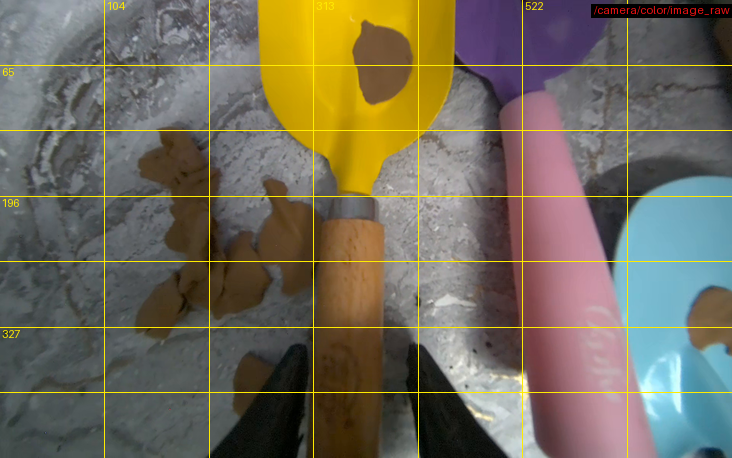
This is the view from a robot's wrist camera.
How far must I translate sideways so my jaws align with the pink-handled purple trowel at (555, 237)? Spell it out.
two inches to the right
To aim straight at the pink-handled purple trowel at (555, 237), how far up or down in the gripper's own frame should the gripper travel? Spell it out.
two inches up
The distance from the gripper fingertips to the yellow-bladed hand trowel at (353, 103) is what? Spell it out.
four inches
